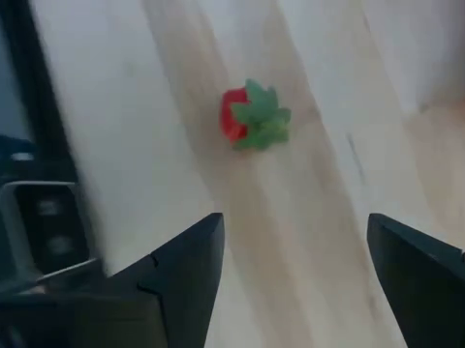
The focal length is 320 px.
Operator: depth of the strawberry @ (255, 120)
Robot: 15.3 centimetres
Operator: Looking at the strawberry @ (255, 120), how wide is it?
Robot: 3.5 centimetres
